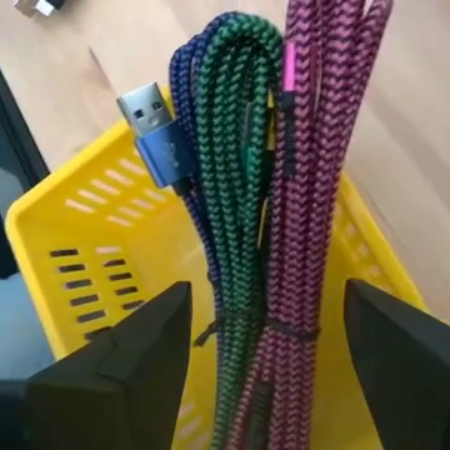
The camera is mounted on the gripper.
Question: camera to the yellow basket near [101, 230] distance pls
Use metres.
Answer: 0.180 metres.

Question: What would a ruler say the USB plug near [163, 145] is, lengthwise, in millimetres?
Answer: 30 millimetres.

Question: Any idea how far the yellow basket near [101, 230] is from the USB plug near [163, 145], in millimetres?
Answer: 74 millimetres.

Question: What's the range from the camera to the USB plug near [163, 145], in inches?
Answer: 4.8 inches.

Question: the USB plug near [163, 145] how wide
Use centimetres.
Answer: 1.4 centimetres.

